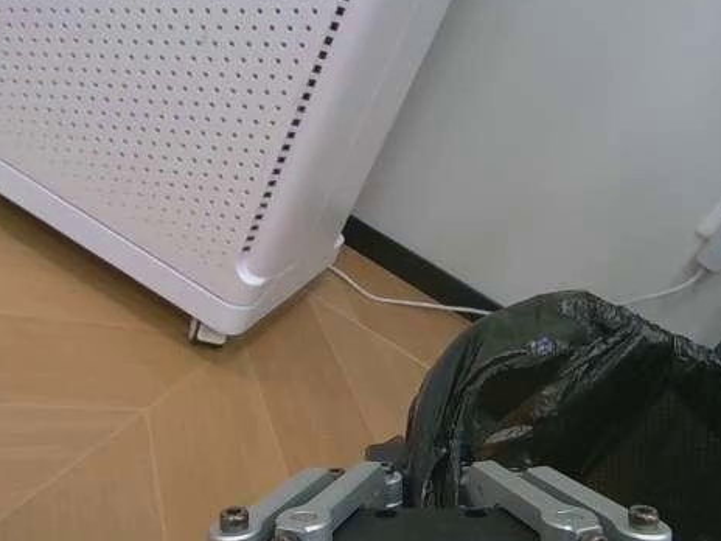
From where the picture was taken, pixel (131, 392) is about 26.6 inches away.
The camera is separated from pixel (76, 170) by 28.7 inches.
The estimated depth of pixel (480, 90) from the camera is 41.3 inches.
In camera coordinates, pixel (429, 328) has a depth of 43.0 inches.
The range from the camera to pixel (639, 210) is 39.8 inches.
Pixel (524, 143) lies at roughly 41.3 inches from the camera.
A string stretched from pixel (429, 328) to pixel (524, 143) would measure 14.1 inches.
